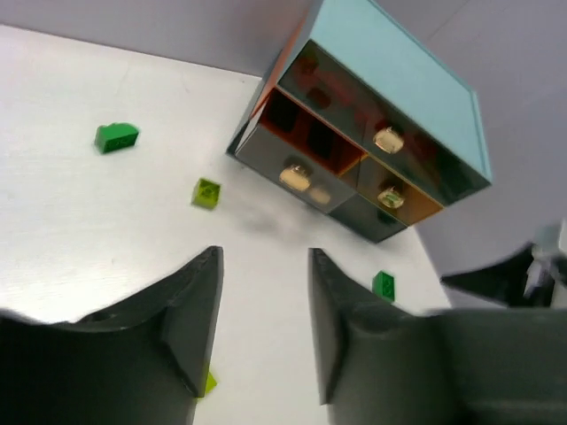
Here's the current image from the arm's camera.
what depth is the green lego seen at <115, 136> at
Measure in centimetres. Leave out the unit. 43.9
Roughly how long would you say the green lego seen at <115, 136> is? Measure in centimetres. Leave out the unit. 5.4
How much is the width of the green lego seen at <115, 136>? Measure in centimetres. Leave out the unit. 3.4
